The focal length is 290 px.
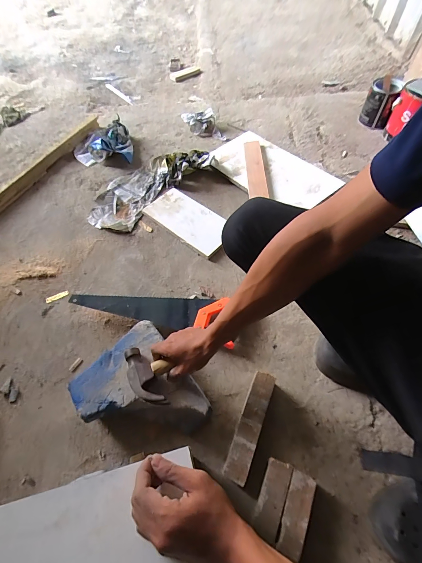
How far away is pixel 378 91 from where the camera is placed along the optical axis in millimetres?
1012

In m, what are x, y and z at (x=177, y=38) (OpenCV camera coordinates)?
(-0.202, -1.448, 1.703)

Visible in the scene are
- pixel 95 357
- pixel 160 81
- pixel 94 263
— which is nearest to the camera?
pixel 95 357

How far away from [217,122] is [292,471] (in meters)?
1.137

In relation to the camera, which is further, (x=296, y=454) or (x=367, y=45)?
(x=367, y=45)

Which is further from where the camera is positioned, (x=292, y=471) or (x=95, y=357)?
(x=95, y=357)

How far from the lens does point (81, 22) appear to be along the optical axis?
1.740 m

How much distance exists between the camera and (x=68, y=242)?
0.839 meters

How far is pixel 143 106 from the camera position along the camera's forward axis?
1243 mm

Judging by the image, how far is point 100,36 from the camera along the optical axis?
1.640 metres

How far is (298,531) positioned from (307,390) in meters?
0.232

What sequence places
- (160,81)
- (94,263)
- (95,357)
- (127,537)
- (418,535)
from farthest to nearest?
1. (160,81)
2. (94,263)
3. (95,357)
4. (418,535)
5. (127,537)

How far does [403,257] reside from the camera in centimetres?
39.0

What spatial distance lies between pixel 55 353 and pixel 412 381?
68.6 cm

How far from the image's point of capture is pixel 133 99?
1.296 m

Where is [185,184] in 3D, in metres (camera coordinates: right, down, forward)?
(-0.082, -0.319, 0.939)

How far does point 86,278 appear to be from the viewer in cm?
76.4

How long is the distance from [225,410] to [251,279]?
0.332 meters

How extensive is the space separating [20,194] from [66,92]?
735mm

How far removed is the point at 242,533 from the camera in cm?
28.2

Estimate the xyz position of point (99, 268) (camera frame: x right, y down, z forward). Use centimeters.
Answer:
(-30.6, -3.7, 78.2)

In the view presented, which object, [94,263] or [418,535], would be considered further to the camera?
[94,263]

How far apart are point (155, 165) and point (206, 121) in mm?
301
